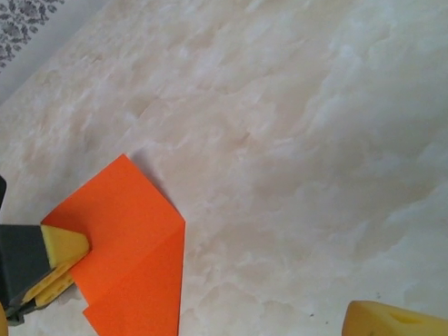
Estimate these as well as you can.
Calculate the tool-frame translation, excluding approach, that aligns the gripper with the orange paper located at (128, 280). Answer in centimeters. Left: 3.4cm, down: 10.9cm.
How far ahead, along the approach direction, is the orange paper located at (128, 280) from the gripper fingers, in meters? 0.142m.
